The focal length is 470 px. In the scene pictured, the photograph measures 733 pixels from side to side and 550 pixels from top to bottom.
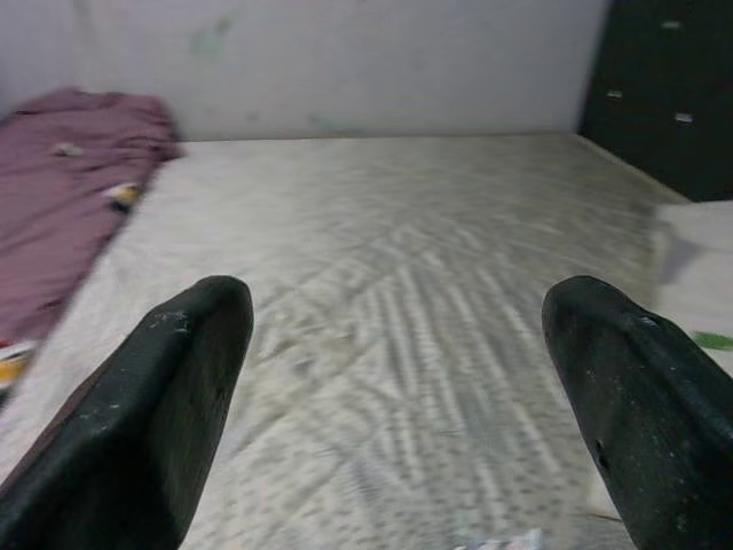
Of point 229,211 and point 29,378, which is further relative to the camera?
point 229,211

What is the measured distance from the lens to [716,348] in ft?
1.501

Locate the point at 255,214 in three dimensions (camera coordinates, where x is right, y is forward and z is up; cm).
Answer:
(-23.6, 96.7, 12.6)

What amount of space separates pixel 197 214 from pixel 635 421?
993mm

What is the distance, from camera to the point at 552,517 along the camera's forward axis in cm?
44.9

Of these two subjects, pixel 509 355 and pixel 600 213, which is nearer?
pixel 509 355

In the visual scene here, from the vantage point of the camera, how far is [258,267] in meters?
0.809

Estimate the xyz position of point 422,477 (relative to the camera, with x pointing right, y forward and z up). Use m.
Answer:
(0.054, 0.484, -0.209)

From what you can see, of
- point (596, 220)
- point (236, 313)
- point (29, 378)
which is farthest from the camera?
point (596, 220)

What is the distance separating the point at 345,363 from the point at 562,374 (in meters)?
0.538

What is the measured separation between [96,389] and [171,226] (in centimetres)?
94.2

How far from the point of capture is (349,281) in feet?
2.551

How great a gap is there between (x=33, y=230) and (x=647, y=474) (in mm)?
1034

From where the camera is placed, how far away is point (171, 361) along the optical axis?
0.066 meters

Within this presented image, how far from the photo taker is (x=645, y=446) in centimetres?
6.8

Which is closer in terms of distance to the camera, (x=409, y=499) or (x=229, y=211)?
(x=409, y=499)

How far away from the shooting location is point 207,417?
0.079 meters

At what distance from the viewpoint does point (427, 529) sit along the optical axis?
43.8 centimetres

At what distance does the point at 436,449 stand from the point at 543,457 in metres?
0.115

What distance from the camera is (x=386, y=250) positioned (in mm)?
864

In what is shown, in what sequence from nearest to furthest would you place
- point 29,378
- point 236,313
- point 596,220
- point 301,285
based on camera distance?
point 236,313 < point 29,378 < point 301,285 < point 596,220

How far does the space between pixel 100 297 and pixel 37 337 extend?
0.110m

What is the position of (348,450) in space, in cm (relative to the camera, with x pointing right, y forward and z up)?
(-2.3, 51.0, -19.1)
